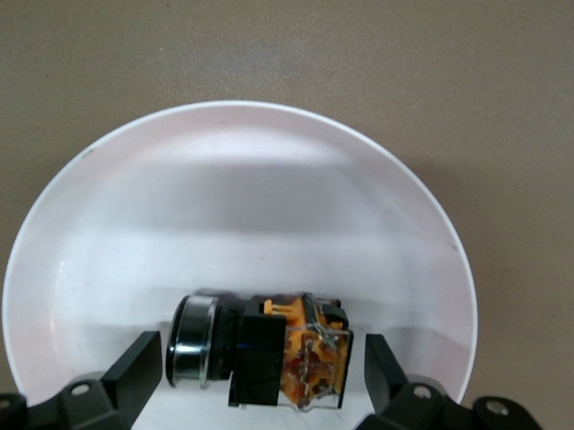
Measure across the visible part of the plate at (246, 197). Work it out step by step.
Physical size ≈ 17.0 cm
Edges: (8, 266), (467, 264)
Size in pixels = sqrt((467 - 8)^2 + (266 - 264)^2) = 459 px
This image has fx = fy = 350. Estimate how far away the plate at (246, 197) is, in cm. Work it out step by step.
Distance from the camera = focal length * physical size / size in pixels = 350 * 17.0 / 459 = 13.0 cm
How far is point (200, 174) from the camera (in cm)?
13.8
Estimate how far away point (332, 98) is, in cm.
13.6
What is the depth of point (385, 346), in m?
0.135
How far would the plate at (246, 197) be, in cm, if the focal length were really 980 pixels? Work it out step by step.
Distance from the camera = focal length * physical size / size in pixels = 980 * 17.0 / 459 = 36.3 cm
